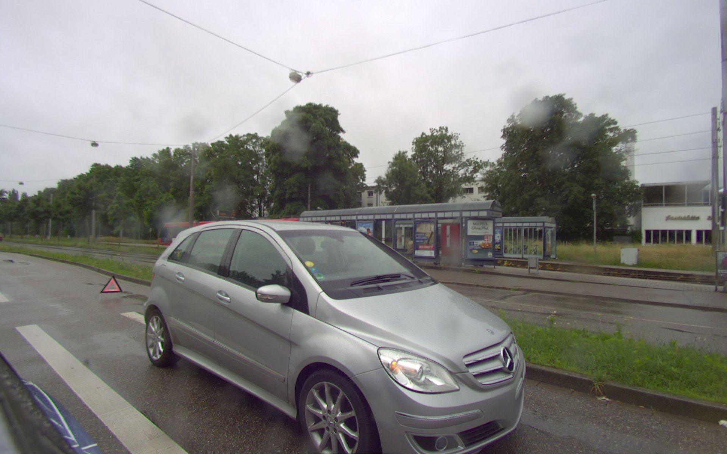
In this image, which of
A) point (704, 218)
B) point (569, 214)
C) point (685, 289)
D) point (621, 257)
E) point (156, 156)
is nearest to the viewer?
point (685, 289)

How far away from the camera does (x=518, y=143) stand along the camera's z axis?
45.1 metres

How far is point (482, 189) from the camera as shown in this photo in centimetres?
6203

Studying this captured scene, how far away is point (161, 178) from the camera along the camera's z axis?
78.4 metres

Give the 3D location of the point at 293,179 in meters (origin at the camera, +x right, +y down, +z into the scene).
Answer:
(-8.13, -5.68, 47.60)

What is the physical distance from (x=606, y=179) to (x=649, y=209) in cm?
533

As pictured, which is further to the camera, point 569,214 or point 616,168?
point 569,214

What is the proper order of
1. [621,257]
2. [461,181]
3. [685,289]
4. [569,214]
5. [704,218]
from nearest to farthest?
[685,289]
[621,257]
[704,218]
[569,214]
[461,181]

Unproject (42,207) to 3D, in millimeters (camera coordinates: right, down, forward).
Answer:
(-43748, -2476, 52339)

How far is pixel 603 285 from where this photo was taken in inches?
514

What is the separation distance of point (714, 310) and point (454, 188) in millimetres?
59515

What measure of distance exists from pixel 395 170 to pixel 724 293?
43.7 metres

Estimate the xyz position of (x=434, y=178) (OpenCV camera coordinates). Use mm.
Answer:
(13042, -7913, 64183)

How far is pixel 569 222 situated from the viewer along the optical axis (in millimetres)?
44613

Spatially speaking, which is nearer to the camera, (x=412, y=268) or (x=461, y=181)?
(x=412, y=268)

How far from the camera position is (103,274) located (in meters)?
13.4

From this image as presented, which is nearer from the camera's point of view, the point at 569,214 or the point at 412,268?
the point at 412,268

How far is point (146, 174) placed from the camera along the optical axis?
76053mm

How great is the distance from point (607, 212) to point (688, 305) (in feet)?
119

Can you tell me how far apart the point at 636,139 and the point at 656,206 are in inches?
593

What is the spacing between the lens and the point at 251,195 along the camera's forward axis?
60631 mm

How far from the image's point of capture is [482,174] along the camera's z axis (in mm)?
61581

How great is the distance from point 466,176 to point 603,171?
2677 cm
